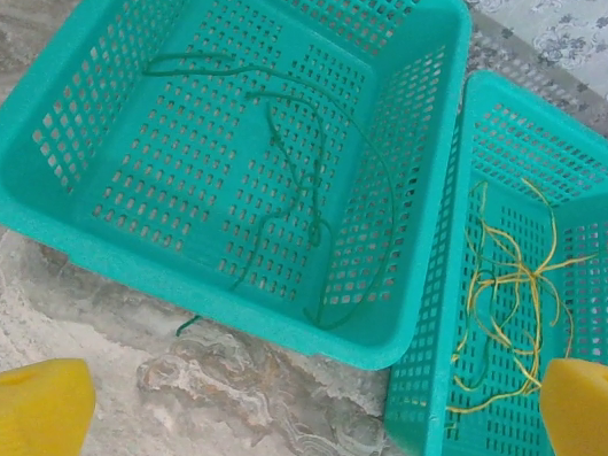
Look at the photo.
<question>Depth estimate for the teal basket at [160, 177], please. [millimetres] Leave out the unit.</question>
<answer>354</answer>
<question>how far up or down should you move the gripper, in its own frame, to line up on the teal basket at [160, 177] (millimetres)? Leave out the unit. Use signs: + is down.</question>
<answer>54</answer>
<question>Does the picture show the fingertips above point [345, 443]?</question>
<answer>yes</answer>
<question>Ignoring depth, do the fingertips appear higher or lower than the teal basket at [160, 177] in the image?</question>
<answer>lower</answer>
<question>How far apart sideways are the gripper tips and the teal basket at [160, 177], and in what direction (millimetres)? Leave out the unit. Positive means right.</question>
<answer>-122</answer>
